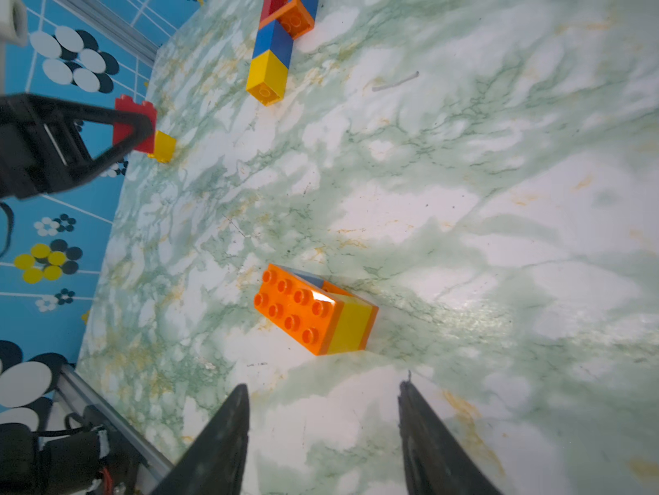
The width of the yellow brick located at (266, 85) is 4.2 cm.
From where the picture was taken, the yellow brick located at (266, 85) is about 30.7 cm away.
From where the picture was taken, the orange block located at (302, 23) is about 31.6 cm away.
